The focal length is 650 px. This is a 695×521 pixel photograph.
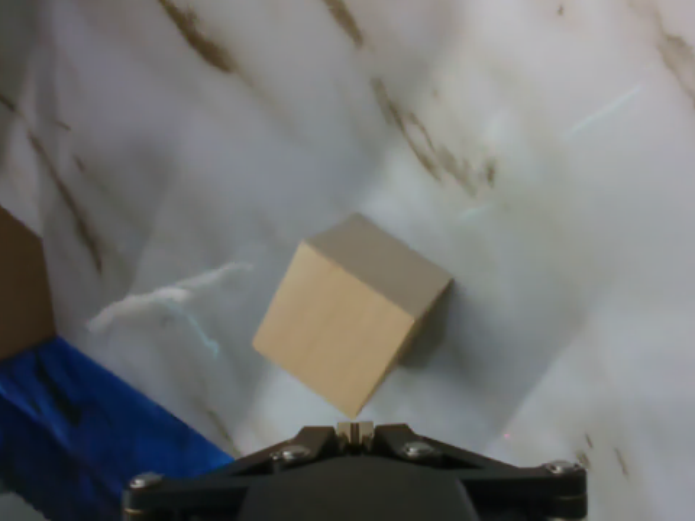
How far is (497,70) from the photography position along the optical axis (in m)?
0.275

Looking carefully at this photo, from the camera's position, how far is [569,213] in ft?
0.907

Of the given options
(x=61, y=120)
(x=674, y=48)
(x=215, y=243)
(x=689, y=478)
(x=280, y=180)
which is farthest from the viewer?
(x=61, y=120)

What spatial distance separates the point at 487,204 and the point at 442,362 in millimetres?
82

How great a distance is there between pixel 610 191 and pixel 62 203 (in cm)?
30.9

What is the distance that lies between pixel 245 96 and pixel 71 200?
0.457 feet

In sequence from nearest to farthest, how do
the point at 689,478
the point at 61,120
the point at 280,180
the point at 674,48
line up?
1. the point at 674,48
2. the point at 689,478
3. the point at 280,180
4. the point at 61,120

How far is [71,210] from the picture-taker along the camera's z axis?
398mm

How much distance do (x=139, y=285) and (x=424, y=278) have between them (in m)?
0.188

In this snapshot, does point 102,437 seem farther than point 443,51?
Yes

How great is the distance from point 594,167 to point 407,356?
0.417 ft

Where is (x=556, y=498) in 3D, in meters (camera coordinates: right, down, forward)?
(0.038, 0.043, 0.118)

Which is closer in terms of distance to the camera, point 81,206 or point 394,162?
point 394,162

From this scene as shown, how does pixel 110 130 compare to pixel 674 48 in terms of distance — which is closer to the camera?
pixel 674 48

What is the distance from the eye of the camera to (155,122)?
14.05 inches

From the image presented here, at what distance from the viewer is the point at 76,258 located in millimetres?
406

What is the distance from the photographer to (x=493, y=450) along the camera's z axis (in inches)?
12.53

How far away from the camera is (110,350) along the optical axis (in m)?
0.414

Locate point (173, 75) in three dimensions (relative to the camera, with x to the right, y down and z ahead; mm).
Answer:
(-91, -97, 345)

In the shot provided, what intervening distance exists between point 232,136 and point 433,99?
0.360 ft

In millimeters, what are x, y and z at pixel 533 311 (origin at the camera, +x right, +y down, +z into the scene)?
(84, 23, 293)

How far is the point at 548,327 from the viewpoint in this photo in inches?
11.50

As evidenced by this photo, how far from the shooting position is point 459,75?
282 millimetres
